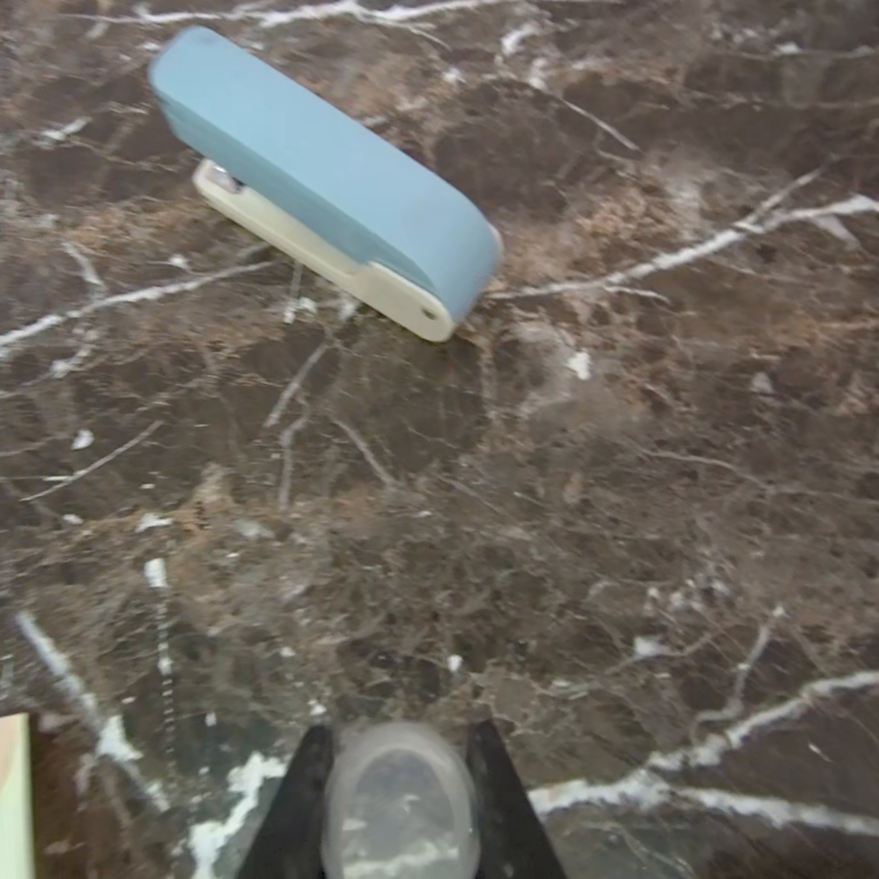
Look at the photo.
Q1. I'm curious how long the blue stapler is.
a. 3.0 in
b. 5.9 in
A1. b. 5.9 in

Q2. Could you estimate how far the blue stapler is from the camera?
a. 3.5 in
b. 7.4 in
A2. b. 7.4 in

